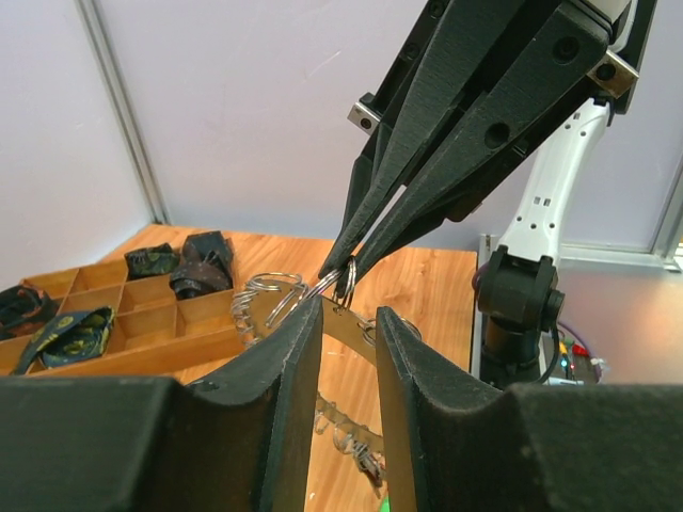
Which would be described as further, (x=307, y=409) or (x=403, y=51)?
(x=403, y=51)

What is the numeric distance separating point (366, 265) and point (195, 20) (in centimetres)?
76.2

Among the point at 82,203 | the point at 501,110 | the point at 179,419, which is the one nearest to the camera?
the point at 179,419

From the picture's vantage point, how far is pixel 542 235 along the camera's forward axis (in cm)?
43.8

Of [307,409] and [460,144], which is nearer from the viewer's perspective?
[307,409]

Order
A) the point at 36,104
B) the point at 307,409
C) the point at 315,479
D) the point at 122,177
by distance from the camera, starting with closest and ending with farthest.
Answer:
the point at 307,409
the point at 315,479
the point at 36,104
the point at 122,177

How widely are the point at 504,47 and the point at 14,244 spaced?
0.809 meters

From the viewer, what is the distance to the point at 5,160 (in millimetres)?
654

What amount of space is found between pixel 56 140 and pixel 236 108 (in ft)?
1.048

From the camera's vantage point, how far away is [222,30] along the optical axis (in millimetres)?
721

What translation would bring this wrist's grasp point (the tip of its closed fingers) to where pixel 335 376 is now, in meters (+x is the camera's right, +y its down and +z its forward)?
(-0.015, 0.128, 0.377)

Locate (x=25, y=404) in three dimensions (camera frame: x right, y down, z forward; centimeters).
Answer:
(-2.6, 1.2, 3.3)

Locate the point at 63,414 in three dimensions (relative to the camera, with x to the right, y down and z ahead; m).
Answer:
(-0.023, 0.012, 0.033)

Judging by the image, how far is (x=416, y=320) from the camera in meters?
0.605

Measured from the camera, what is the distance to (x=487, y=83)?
0.148 metres

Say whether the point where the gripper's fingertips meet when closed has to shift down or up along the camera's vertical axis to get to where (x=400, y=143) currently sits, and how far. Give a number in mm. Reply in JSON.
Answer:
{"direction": "up", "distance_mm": 60}

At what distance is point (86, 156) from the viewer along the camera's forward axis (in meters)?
0.789

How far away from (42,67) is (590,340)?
0.952m

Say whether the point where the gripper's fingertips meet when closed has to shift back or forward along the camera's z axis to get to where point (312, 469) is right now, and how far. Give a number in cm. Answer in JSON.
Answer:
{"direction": "forward", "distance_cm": 27.3}

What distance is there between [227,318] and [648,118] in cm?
69.4

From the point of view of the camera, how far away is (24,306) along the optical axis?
57.8 centimetres

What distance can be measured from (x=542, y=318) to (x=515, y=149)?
1.041 ft

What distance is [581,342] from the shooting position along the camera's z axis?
53.1cm

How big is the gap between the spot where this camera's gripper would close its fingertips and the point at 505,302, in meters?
0.338

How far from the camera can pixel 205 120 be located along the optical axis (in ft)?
2.699

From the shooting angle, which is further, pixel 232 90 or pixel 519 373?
pixel 232 90

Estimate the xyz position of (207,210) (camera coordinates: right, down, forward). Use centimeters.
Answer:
(-31.7, -11.1, 93.7)
